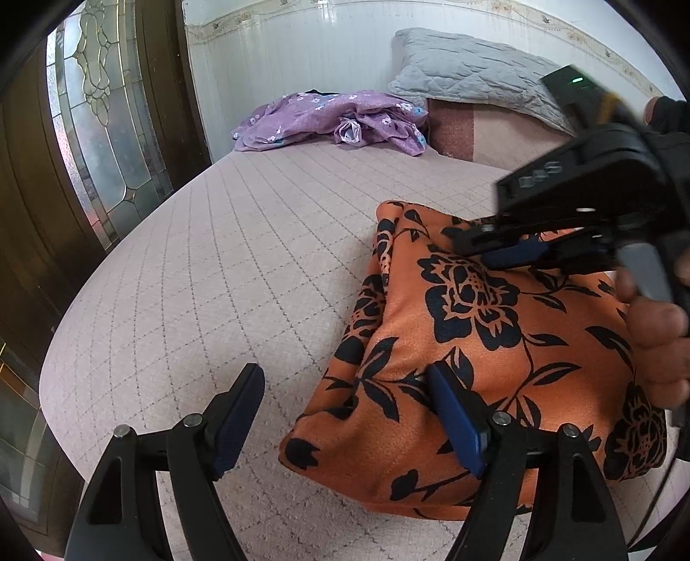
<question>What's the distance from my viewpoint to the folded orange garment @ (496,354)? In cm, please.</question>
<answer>~11.2 cm</answer>
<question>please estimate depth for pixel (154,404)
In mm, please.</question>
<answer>~145 mm</answer>
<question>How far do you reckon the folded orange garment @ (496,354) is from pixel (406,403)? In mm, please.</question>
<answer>~55 mm</answer>
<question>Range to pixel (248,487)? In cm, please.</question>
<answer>~11.3 cm</answer>
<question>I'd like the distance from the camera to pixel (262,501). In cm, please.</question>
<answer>~10.8 cm</answer>
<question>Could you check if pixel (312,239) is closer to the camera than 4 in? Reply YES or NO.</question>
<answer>NO</answer>
